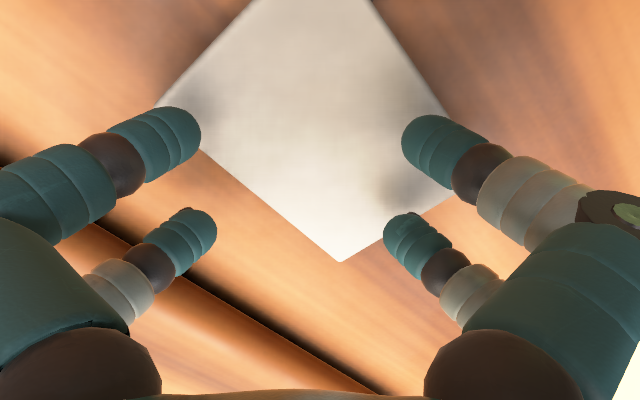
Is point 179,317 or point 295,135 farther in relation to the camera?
point 179,317

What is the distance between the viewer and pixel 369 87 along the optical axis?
0.366 feet

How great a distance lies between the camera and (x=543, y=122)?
5.01 inches

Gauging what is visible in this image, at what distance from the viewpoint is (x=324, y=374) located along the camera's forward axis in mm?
201

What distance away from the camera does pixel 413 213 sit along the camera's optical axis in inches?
5.16

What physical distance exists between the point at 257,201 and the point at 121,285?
0.193ft

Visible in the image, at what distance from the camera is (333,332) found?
7.91 inches

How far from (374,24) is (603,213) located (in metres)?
0.071

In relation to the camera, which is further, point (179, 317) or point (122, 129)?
point (179, 317)

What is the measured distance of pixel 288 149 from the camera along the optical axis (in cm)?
12.4

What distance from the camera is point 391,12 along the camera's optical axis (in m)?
0.104

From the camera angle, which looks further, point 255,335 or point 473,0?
point 255,335

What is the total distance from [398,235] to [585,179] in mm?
83

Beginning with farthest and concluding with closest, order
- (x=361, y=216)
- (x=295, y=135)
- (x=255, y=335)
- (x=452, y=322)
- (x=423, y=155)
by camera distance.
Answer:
(x=452, y=322)
(x=255, y=335)
(x=361, y=216)
(x=295, y=135)
(x=423, y=155)

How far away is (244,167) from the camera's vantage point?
127 mm

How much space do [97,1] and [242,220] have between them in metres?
0.085

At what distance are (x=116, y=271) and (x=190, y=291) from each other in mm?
63

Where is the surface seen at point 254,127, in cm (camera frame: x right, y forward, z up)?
(-2.1, 11.8, 2.3)

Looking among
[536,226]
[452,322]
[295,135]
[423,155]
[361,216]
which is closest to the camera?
[536,226]

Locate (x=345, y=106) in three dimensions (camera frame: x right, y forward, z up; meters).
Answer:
(0.008, 0.115, 0.029)

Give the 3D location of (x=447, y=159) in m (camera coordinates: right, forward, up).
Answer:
(0.032, 0.092, 0.010)

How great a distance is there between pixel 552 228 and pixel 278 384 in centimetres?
15.8

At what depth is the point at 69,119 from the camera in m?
0.121
